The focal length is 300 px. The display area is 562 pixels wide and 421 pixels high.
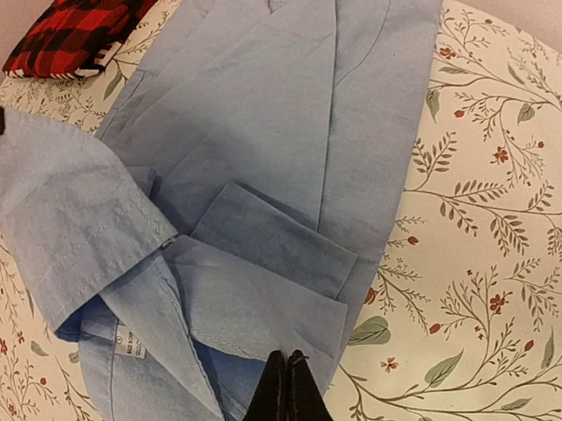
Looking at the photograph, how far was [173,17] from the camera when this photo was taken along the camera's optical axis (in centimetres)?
26.6

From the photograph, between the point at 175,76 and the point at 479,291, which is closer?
the point at 479,291

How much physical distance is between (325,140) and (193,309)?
13.1 cm

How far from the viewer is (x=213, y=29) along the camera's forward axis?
0.241 m

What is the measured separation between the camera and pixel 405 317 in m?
0.173

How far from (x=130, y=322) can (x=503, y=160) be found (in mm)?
270

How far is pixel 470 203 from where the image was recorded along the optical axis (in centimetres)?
18.5

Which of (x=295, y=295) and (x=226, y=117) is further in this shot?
(x=226, y=117)

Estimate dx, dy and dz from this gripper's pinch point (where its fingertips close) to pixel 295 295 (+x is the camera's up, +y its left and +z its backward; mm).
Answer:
(5, -6, -67)

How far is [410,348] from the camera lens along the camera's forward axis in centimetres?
16.8

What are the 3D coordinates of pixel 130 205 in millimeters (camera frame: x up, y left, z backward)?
(2, 73, -131)

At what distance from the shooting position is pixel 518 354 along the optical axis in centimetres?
15.1

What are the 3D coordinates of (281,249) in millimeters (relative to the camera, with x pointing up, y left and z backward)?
(-24, 1, -180)

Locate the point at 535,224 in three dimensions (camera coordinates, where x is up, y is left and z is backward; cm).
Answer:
(-1.2, -19.3, -17.2)

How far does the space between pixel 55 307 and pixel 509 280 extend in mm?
277

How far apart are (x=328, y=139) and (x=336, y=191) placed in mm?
35

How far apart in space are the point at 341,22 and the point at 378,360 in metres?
0.260

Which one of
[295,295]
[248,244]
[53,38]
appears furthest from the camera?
[53,38]

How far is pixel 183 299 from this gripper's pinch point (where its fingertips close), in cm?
6.0

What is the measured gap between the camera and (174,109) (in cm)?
22.4

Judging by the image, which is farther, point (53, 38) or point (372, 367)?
point (53, 38)

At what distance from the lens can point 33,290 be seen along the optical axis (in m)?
0.112

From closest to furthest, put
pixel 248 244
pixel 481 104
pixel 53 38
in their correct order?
pixel 248 244, pixel 481 104, pixel 53 38

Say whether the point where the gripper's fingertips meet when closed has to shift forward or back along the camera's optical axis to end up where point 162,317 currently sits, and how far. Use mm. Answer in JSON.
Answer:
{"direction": "forward", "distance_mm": 32}

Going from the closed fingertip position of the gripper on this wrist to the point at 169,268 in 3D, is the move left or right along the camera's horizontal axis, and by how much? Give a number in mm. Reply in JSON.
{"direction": "left", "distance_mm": 54}

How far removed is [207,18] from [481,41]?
0.271 metres

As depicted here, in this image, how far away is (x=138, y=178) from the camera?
203 mm
